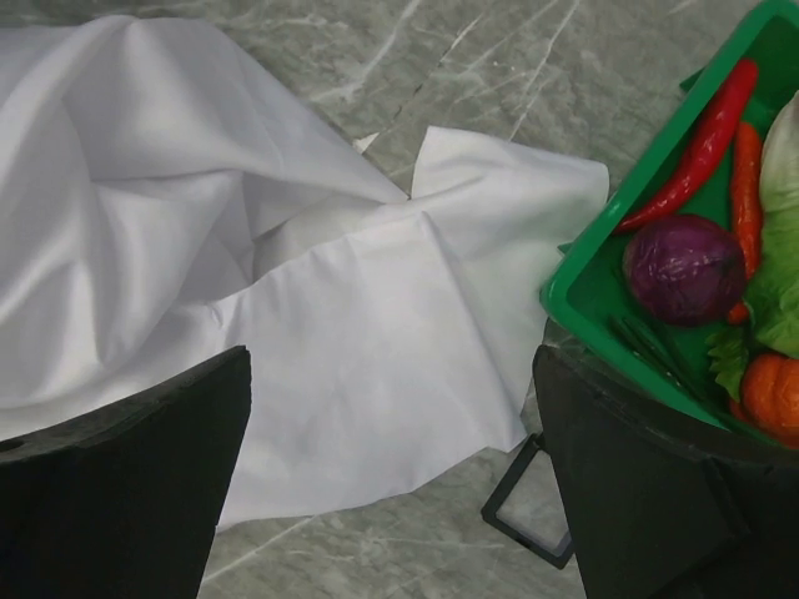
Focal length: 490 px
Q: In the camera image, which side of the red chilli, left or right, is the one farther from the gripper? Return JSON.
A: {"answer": "right"}
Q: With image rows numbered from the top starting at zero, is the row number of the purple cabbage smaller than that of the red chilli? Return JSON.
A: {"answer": "no"}
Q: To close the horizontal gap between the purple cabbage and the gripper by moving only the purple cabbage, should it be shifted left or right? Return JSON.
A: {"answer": "left"}
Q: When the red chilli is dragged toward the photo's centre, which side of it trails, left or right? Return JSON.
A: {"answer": "right"}
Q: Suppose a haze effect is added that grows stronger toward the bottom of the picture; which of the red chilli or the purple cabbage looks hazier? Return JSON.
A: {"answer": "the purple cabbage"}
